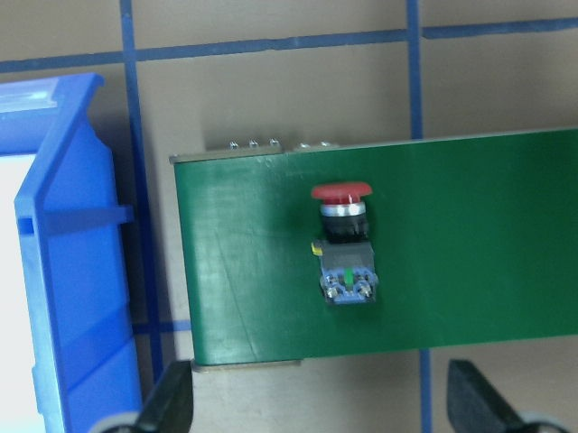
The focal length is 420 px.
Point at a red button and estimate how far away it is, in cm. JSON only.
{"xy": [346, 193], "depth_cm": 28.8}
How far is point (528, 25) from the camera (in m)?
0.349
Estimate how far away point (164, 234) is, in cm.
36.7
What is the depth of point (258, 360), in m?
0.305
